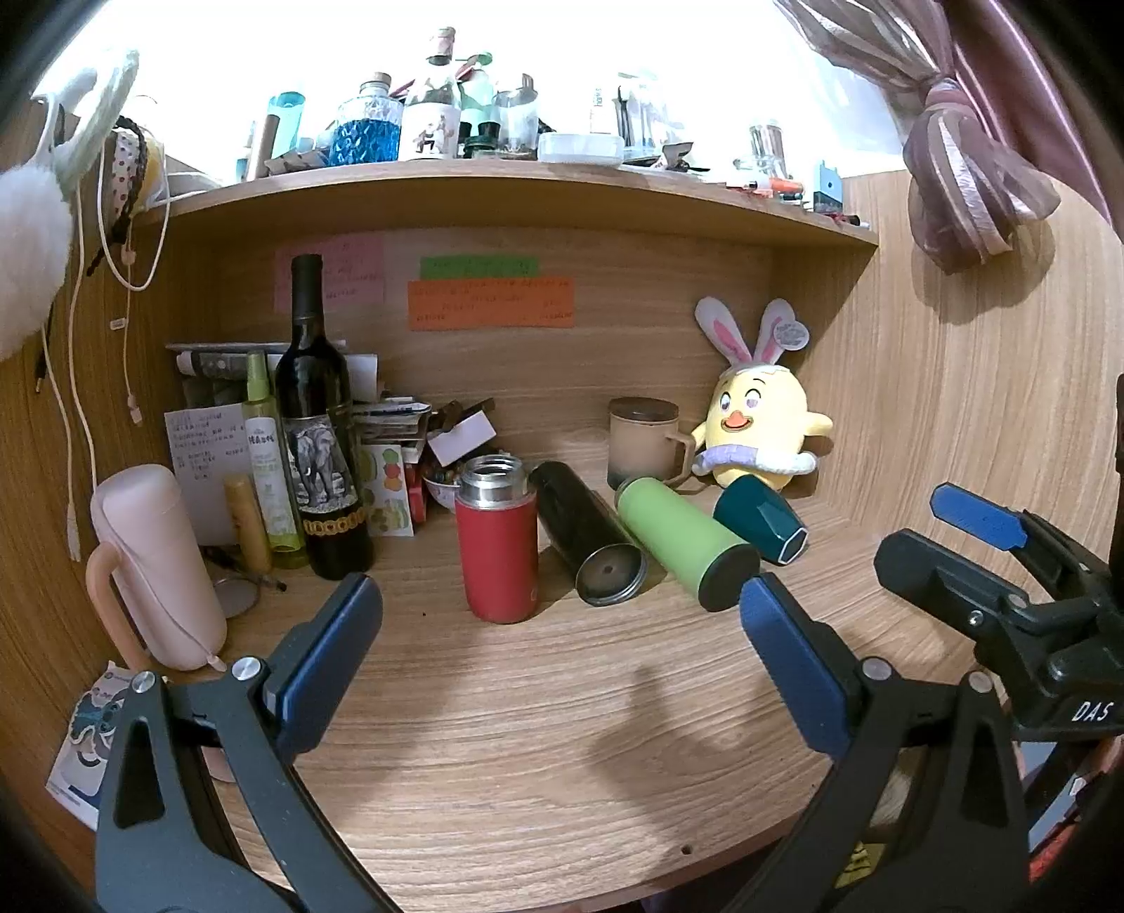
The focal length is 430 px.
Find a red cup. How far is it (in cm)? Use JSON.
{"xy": [498, 537], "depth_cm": 29.9}
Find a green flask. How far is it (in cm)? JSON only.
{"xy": [685, 544], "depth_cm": 35.1}
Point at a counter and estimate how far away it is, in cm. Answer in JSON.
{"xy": [534, 730], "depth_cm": 22.9}
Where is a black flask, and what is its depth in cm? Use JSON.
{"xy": [586, 542], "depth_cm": 34.9}
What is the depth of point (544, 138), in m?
0.256
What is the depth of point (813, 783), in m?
0.167
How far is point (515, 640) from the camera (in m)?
0.311
